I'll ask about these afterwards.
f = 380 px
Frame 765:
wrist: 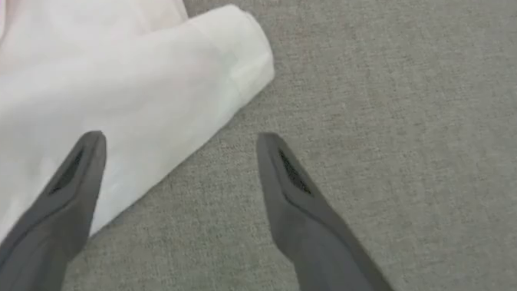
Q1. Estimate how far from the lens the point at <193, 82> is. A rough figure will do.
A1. The photo places the point at <193, 82> at a depth of 149 mm.

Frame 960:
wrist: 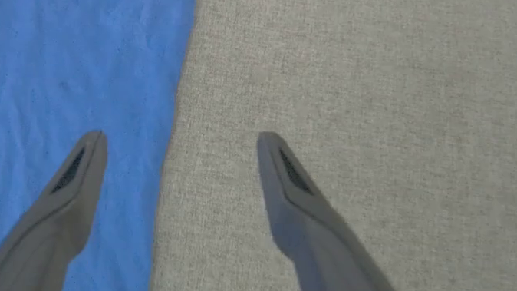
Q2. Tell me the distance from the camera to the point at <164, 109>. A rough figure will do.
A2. The photo places the point at <164, 109> at a depth of 176 mm.

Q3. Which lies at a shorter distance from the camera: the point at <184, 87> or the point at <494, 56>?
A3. Looking at the point at <184, 87> and the point at <494, 56>, what sits nearer the lens is the point at <184, 87>.

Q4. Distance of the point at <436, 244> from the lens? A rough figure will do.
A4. The camera sees the point at <436, 244> at a depth of 181 mm.

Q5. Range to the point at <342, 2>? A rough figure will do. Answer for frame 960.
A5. The photo places the point at <342, 2> at a depth of 208 mm.

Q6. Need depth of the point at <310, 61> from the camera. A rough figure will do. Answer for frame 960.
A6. The z-distance from the camera to the point at <310, 61> is 192 mm.

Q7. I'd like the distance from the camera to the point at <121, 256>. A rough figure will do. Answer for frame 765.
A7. The depth of the point at <121, 256> is 133 mm.

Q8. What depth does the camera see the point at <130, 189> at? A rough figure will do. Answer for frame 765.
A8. The camera sees the point at <130, 189> at a depth of 138 mm.

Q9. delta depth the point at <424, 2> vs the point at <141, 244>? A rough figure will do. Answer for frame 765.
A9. Behind the point at <141, 244>, at a greater camera distance, sits the point at <424, 2>, by 72 mm.

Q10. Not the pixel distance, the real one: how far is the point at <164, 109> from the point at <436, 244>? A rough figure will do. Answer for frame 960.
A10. Straight-line distance, the point at <164, 109> to the point at <436, 244>: 134 mm.

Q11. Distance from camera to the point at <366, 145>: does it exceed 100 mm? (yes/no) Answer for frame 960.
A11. Yes

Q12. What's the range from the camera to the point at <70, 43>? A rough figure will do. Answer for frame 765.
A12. The camera sees the point at <70, 43> at a depth of 139 mm.

